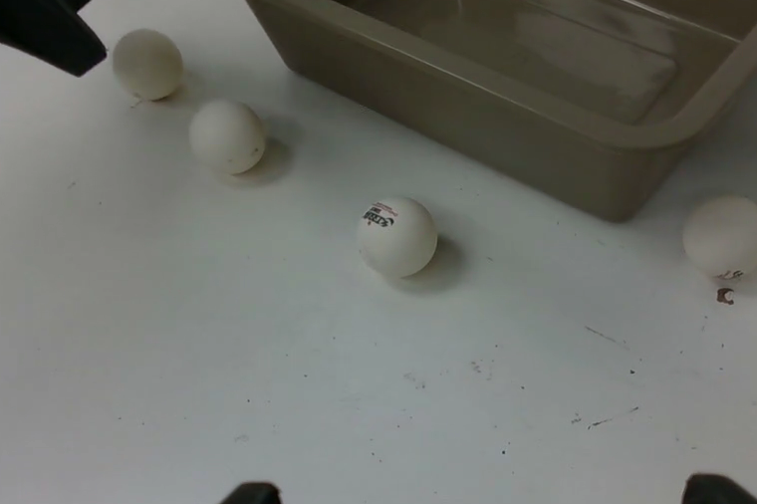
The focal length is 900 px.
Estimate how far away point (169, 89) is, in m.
0.534
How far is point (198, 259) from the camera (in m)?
0.474
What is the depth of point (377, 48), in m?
0.432
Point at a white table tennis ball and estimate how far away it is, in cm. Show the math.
Position in the image: (397, 239)
Opposite edges: (397, 197), (397, 277)
Apparent span = 277 − 197 = 80 px
True span ≈ 3.9 cm
Depth = focal length × true span / apparent span = 900 × 3.9 / 80 = 43.9 cm
